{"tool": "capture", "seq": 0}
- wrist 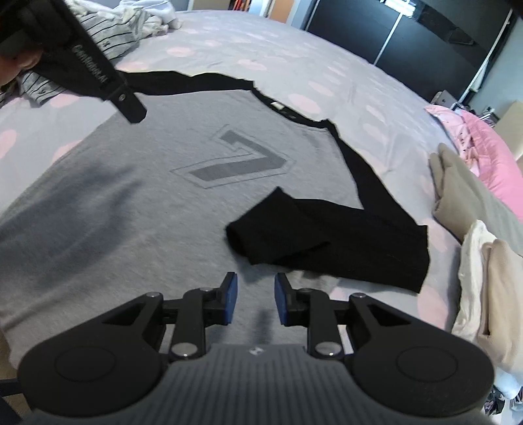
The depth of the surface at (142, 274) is 173 millimetres.
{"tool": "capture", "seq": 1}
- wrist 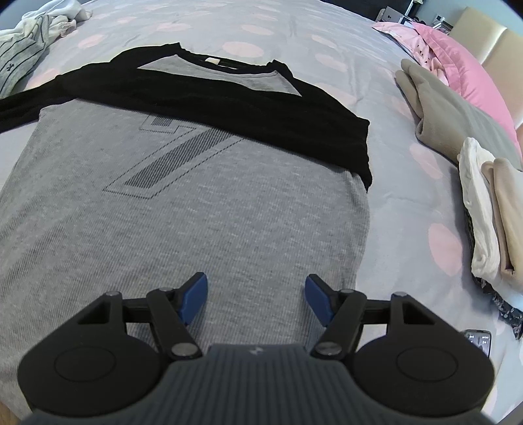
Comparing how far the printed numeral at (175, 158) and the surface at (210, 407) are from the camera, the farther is the printed numeral at (175, 158).
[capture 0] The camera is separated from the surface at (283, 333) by 187 millimetres.
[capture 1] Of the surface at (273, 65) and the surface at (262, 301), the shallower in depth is the surface at (262, 301).
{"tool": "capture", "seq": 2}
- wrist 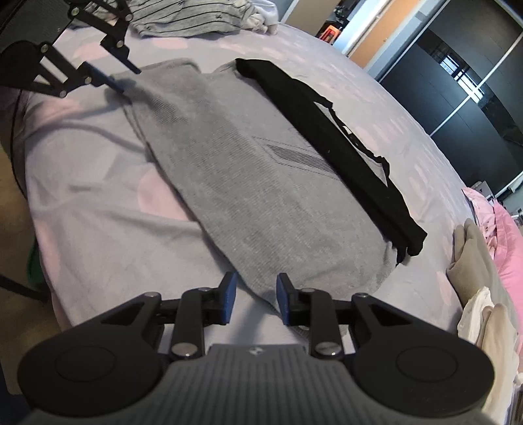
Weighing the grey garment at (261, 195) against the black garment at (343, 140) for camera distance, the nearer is the grey garment.
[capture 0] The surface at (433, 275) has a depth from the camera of 283 millimetres.
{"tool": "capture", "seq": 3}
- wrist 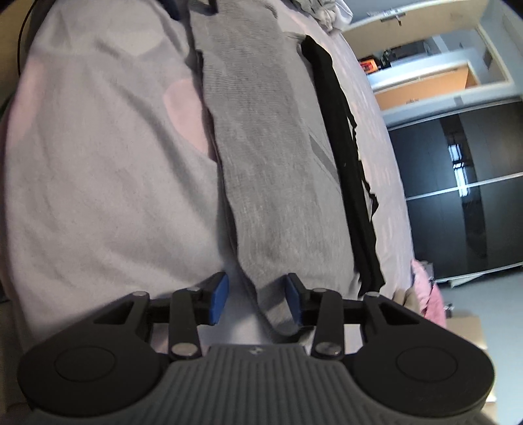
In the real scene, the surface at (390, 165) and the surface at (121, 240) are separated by 1119 millimetres, point to point.
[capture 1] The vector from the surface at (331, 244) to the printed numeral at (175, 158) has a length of 153 millimetres.
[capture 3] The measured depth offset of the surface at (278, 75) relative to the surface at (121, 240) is 106 millimetres.
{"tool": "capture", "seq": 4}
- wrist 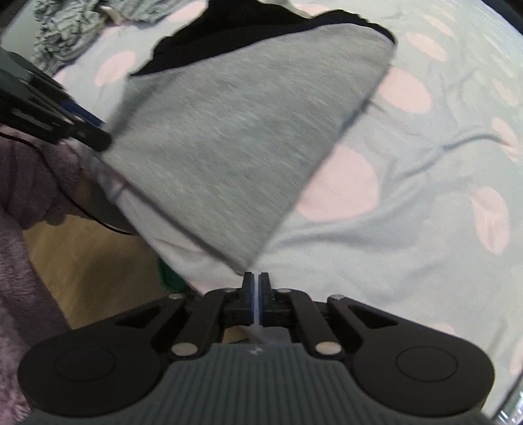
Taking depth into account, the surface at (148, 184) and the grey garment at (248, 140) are 87 millimetres apart.
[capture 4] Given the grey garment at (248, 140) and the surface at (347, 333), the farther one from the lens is the grey garment at (248, 140).
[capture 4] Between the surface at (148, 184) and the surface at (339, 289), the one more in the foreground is the surface at (339, 289).
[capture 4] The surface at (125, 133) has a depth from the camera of 196 millimetres.
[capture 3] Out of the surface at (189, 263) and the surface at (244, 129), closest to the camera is the surface at (189, 263).
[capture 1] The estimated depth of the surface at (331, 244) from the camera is 195 millimetres.
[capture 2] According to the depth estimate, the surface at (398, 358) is 46 millimetres from the camera.
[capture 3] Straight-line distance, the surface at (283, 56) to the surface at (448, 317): 1996 millimetres.
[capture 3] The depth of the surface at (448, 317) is 1305 millimetres.
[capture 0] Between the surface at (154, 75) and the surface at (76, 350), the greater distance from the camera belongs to the surface at (154, 75).
